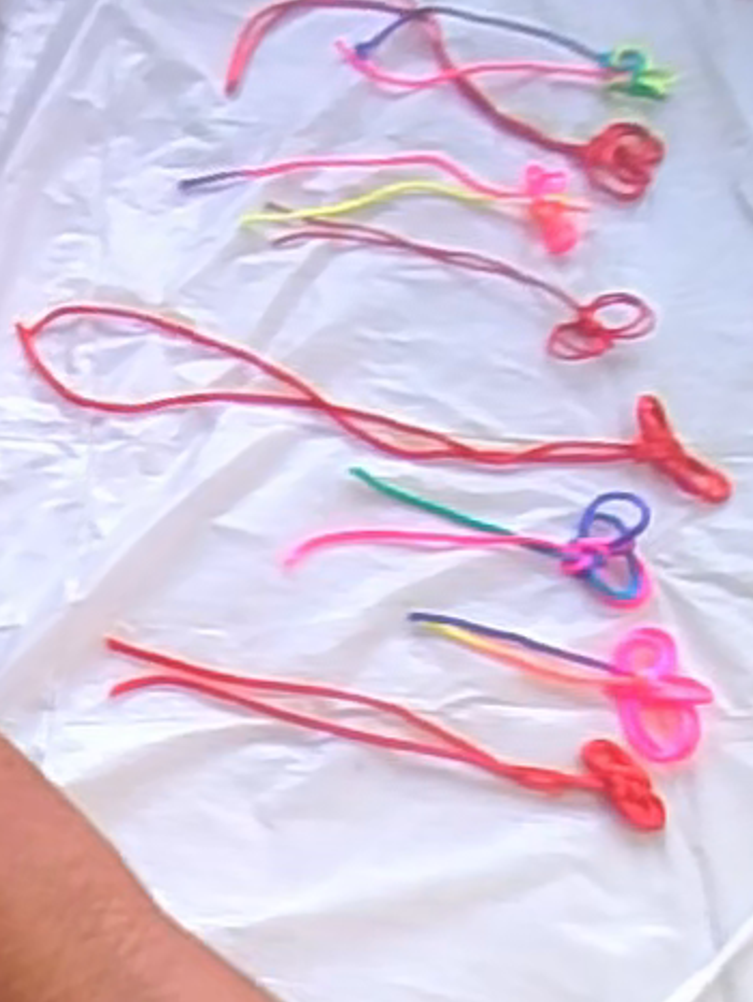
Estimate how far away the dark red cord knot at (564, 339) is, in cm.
46.0
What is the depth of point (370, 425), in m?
0.426
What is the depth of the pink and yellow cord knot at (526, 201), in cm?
48.3
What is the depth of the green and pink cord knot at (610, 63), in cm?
53.0
